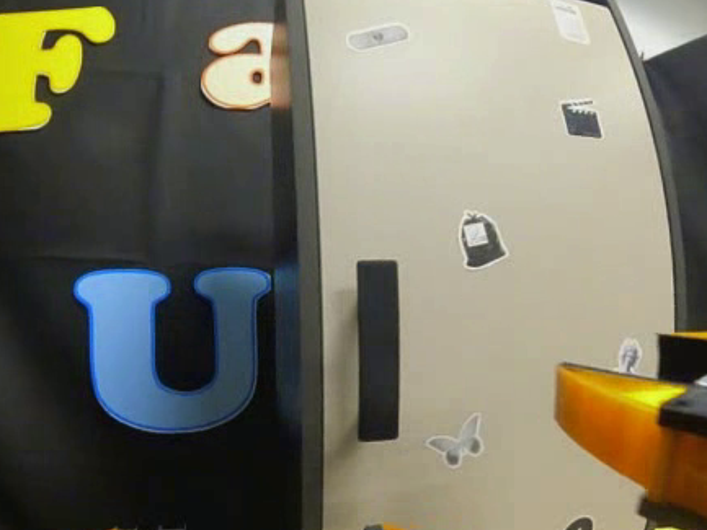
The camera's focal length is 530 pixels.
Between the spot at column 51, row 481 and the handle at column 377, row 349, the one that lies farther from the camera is the spot at column 51, row 481.
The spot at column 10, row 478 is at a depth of 65.8 centimeters.
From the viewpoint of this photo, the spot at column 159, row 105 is 82.3 centimeters away.
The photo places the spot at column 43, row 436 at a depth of 68.9 centimeters.
